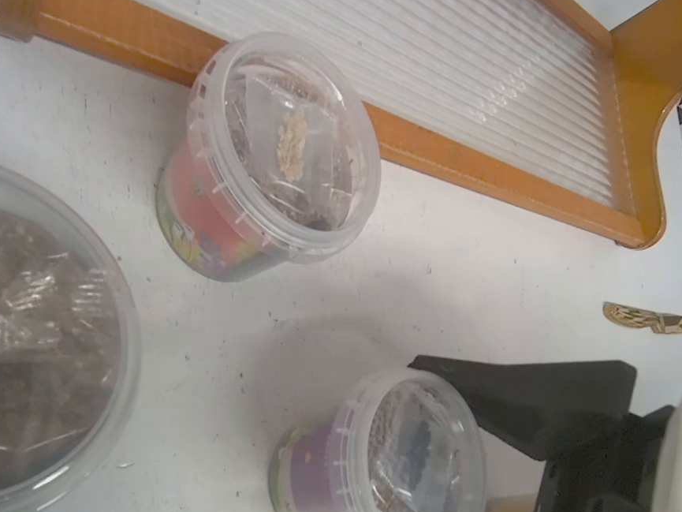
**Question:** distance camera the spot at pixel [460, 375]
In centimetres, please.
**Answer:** 21.7 centimeters

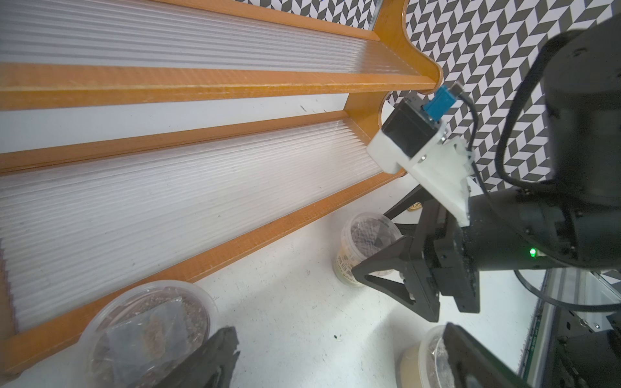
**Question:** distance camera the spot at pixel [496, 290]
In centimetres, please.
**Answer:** 34.1 centimeters

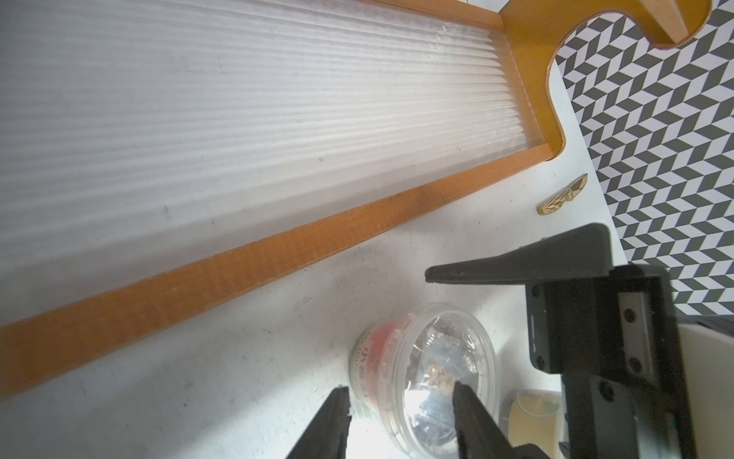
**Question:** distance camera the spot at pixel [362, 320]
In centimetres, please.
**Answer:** 17.5 centimeters

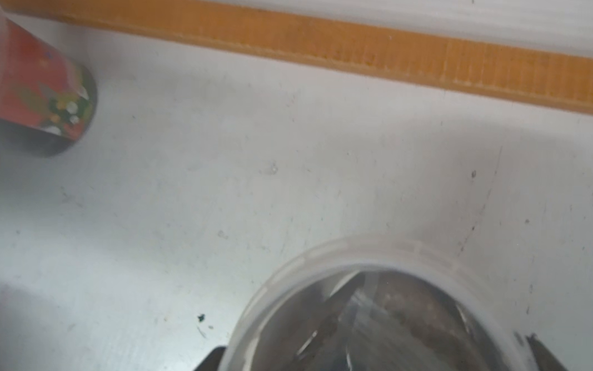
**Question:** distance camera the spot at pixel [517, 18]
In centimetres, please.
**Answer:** 15.5 centimeters

